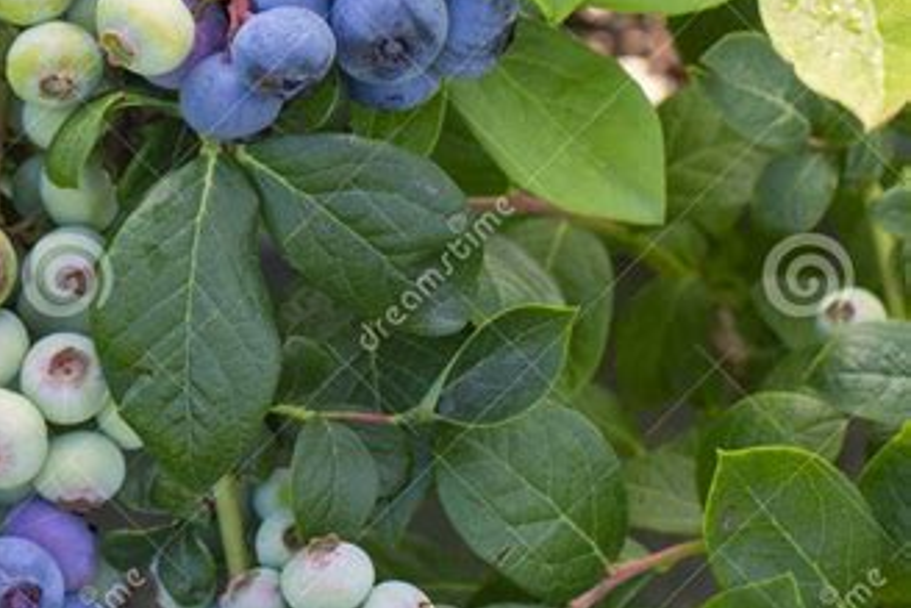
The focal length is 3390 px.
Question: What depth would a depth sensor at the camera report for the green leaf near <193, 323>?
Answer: 442 mm

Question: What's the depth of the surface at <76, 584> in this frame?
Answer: 452 mm

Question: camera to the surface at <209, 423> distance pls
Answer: 440 mm

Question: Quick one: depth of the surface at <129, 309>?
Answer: 440 mm

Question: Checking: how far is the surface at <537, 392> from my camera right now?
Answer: 463 mm

